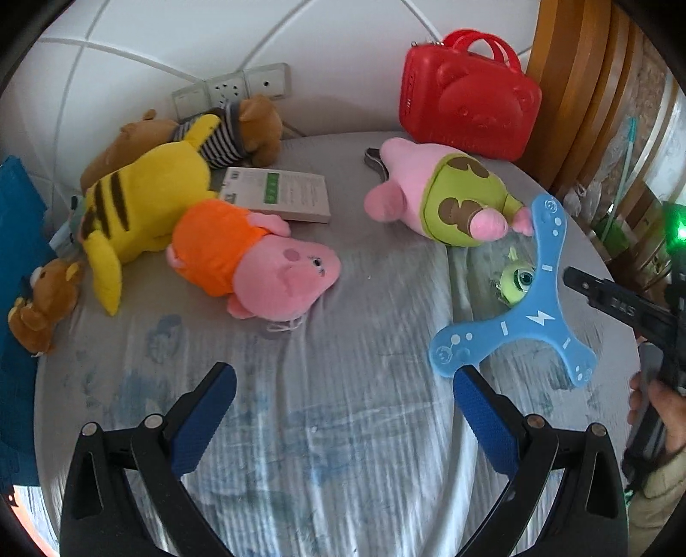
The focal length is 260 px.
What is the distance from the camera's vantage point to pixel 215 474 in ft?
0.64

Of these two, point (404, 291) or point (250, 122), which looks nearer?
point (404, 291)

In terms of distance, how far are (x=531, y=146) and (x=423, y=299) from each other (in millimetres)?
681

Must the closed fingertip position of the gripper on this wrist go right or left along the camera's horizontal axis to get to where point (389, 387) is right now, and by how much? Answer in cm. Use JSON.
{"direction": "right", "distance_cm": 4.8}

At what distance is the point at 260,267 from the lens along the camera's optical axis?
24.2 centimetres

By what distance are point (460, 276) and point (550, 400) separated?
208mm

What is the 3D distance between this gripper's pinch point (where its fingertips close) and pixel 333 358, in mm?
142

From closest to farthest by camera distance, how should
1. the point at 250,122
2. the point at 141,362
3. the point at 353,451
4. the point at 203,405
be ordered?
the point at 203,405 < the point at 353,451 < the point at 141,362 < the point at 250,122

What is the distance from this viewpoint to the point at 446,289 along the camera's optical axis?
307 mm

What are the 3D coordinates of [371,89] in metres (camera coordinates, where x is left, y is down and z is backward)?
(-0.066, -0.456, -0.473)

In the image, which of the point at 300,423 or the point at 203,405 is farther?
the point at 300,423

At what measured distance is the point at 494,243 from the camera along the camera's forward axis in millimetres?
352

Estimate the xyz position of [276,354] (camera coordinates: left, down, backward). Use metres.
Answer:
(0.070, 0.069, -0.269)

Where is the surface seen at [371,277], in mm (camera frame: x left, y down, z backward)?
(-35, -15, -319)

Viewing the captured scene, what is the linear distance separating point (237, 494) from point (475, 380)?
0.25 m

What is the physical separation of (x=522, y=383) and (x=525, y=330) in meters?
0.07

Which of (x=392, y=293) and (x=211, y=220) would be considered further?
(x=392, y=293)

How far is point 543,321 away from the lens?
24.2cm

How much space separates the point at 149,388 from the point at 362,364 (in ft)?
0.85

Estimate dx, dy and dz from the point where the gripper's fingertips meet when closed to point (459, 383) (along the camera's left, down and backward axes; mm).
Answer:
(-52, 6, 29)

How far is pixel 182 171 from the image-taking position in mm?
281

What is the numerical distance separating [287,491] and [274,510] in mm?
28

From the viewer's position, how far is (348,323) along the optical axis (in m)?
0.29

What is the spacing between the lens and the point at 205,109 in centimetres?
41.5

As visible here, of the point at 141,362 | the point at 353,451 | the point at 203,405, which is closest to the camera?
the point at 203,405

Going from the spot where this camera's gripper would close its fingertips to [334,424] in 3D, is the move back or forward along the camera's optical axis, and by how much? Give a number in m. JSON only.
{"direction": "forward", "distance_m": 0.101}

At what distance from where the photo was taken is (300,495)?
19.2 cm
